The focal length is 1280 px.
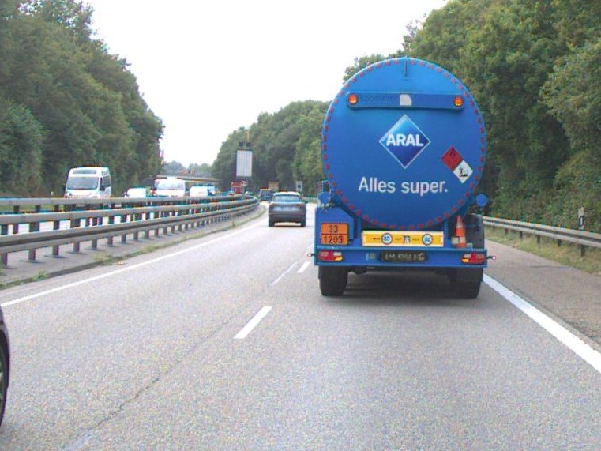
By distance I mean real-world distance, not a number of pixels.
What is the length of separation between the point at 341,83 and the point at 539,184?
39.8m

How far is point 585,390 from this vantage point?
10176 mm

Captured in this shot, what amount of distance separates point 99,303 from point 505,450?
36.1ft

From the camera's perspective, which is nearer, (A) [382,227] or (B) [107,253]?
(A) [382,227]

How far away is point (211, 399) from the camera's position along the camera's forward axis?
31.8 ft

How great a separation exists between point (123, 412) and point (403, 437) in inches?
80.8

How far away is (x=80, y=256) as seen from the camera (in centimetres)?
2894

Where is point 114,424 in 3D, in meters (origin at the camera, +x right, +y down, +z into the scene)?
(-1.22, 1.25, 8.63)

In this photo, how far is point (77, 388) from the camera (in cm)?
1024

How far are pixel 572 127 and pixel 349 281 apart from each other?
28.5 m

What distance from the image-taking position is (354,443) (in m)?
8.00

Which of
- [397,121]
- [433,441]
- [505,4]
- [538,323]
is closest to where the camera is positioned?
[433,441]

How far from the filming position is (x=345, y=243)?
17289 mm

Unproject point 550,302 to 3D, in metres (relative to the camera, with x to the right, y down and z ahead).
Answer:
(3.64, 1.09, 18.39)

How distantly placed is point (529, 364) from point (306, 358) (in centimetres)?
211

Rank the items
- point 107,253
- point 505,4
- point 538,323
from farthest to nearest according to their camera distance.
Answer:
1. point 505,4
2. point 107,253
3. point 538,323

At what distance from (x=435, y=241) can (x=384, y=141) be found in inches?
59.5

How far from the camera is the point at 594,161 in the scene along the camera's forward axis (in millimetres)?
42650

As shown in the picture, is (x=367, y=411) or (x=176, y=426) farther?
(x=367, y=411)

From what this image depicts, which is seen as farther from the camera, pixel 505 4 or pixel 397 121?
pixel 505 4

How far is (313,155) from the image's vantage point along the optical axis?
17.8 m

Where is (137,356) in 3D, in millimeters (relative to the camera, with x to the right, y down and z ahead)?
(-1508, 1161, 12147)

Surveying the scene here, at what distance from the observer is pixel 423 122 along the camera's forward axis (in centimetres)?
1734
